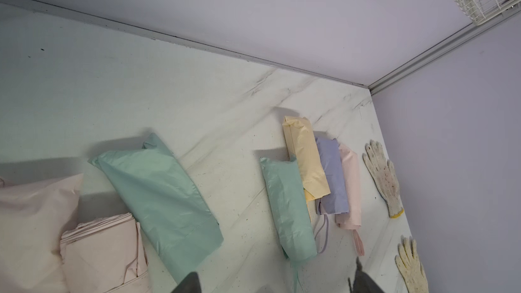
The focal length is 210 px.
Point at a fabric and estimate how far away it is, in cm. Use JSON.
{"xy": [156, 188], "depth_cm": 28.6}
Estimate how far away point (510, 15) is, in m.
0.525
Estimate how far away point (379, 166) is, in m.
0.652
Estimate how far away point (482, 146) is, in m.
0.587
